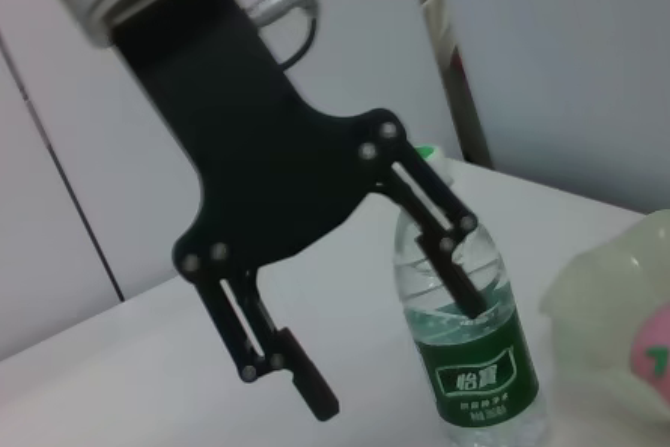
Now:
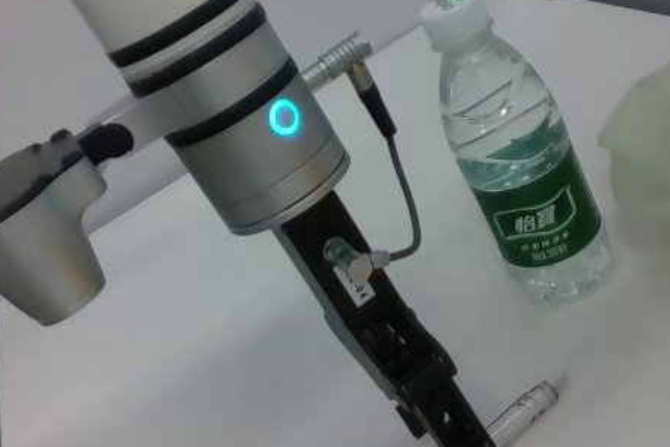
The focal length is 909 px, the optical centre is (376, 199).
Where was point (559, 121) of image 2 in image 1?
[506, 283]
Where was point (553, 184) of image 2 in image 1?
[496, 344]
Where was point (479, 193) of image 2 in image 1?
[423, 346]
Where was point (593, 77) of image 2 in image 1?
[530, 250]
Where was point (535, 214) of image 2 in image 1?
[477, 372]
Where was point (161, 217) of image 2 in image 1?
[81, 350]
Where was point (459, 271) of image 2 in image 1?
[392, 428]
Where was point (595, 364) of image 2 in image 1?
out of view
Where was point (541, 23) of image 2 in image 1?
[481, 195]
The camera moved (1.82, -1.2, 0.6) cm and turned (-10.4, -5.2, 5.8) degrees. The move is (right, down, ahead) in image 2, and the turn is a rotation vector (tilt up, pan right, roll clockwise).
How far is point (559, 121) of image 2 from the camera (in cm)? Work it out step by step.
Same point in image 1: (506, 283)
Lens distortion: small
Without the rotation = (506, 283) rotated by (10.4, 5.2, -5.8) degrees = (591, 100)
Parallax in x = 591 - 559 = 32 px
Pixels from centre = 591 - 376 = 215 px
Depth = (focal length × move right - pixels from centre × move ahead) / parallax = (909 × 1.82 - 215 × 0.6) / 32 = (1654.38 - 129) / 32 = 1525.38 / 32 = 47.7 cm
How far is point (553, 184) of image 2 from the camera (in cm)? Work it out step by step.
Same point in image 1: (496, 344)
Lens distortion: small
Without the rotation = (496, 344) rotated by (10.4, 5.2, -5.8) degrees = (585, 162)
Parallax in x = 585 - 553 = 32 px
Pixels from centre = 585 - 376 = 209 px
Depth = (focal length × move right - pixels from centre × move ahead) / parallax = (909 × 1.82 - 209 × 0.6) / 32 = (1654.38 - 125.4) / 32 = 1528.98 / 32 = 47.8 cm
